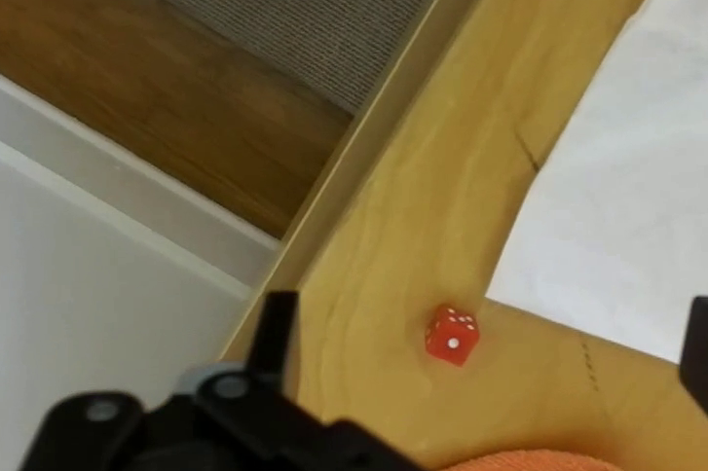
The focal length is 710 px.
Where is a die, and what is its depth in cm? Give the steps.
Pixel: (451, 335)
Opposite edges: (442, 359), (462, 312)
Span in the image = √((462 - 442)² + (359 - 312)²) = 51 px
Physical span ≈ 1.9 cm
Depth = focal length × physical span / span in the image = 710 × 1.9 / 51 = 26.5 cm
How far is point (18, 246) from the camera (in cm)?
83.9
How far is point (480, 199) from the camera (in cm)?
25.6
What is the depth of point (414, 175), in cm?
25.5
